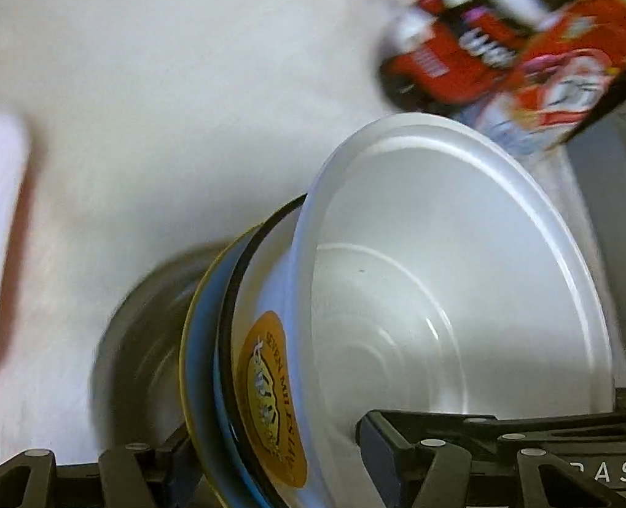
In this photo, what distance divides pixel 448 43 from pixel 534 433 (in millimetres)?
346

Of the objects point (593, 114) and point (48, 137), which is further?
point (593, 114)

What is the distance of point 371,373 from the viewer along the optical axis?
0.183 meters

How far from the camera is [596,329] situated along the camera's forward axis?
0.517 feet

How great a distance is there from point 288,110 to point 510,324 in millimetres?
272

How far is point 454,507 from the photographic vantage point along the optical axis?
7.0 centimetres

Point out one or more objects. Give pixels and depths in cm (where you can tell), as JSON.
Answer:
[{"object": "white plastic bowl", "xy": [456, 300], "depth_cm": 19.2}, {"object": "white fluffy rug", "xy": [160, 91], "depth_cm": 33.0}, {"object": "orange round label", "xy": [271, 399]}, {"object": "dark dish", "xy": [136, 350]}, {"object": "blue plate", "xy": [203, 373]}]

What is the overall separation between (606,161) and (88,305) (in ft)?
1.843

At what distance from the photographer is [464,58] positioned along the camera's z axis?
37.2 cm

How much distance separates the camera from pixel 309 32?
397 millimetres

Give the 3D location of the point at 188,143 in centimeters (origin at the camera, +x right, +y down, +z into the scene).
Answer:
(-8.9, -8.3, 32.7)

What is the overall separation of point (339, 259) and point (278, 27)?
0.944ft

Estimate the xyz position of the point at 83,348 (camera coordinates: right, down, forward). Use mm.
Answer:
(-133, 52, 242)

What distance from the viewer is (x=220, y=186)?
1.071ft

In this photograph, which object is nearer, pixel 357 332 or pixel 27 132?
pixel 357 332

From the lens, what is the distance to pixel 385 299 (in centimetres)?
19.2

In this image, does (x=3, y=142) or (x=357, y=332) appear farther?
(x=3, y=142)

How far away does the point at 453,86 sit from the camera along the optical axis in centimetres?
40.3
